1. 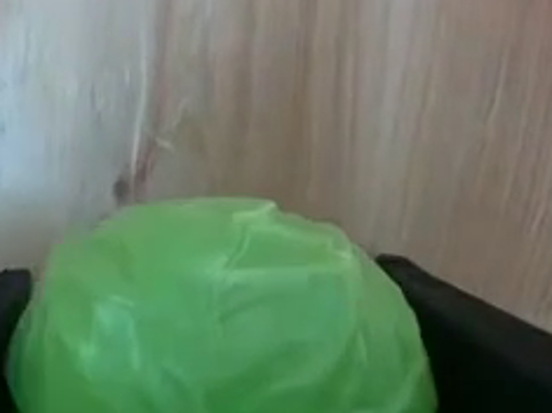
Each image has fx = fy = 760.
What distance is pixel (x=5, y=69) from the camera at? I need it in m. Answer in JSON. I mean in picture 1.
{"estimate_m": 0.103}
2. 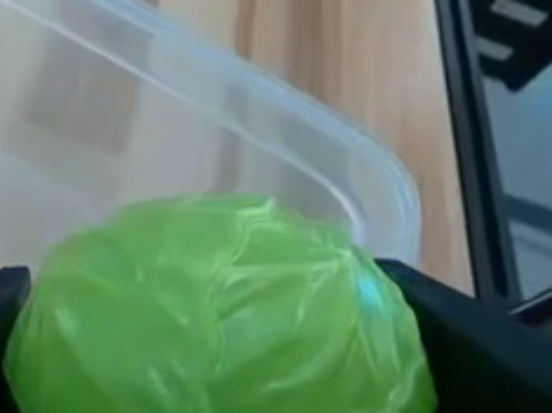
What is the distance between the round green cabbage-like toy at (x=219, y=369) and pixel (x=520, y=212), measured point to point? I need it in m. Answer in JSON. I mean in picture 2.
{"estimate_m": 1.786}
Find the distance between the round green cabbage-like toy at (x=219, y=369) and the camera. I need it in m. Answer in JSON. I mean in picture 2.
{"estimate_m": 0.073}
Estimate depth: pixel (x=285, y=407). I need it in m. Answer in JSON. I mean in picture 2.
{"estimate_m": 0.074}
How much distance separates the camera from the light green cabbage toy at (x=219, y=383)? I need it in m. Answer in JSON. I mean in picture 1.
{"estimate_m": 0.072}
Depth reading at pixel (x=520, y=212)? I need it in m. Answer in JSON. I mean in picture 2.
{"estimate_m": 1.782}
